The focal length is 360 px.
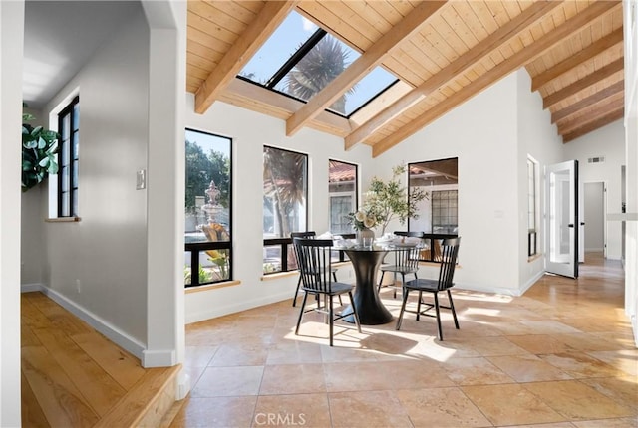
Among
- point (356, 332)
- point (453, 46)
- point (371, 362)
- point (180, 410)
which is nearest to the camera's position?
point (180, 410)

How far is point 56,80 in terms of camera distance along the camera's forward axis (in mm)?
3727

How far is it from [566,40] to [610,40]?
25.8 inches

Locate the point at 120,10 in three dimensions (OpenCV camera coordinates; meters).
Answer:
(-1.34, -1.37, 2.41)

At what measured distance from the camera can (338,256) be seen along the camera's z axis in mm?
5727

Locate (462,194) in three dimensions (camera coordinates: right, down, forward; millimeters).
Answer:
(2182, -297, 5457)

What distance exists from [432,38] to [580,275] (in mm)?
5314

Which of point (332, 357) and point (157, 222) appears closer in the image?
point (157, 222)

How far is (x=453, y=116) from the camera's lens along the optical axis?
5.52 meters

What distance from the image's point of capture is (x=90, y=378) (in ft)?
6.64

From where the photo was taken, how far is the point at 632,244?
352 cm

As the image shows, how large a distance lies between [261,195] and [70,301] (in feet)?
7.21

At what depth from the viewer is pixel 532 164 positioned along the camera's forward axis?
6.42 m

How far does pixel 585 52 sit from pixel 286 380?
18.9ft

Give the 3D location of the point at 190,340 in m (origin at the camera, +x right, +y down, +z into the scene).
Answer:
(-1.12, 1.11, 3.13)

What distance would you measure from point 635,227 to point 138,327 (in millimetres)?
4440

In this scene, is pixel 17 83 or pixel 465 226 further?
pixel 465 226

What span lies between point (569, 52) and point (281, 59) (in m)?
4.18

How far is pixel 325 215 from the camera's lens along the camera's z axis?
5.38 meters

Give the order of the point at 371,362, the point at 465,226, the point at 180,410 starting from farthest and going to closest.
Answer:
the point at 465,226 > the point at 371,362 > the point at 180,410

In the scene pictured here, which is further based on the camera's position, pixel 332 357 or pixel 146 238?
pixel 332 357

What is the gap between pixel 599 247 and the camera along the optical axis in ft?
32.4

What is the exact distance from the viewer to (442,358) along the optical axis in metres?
2.74
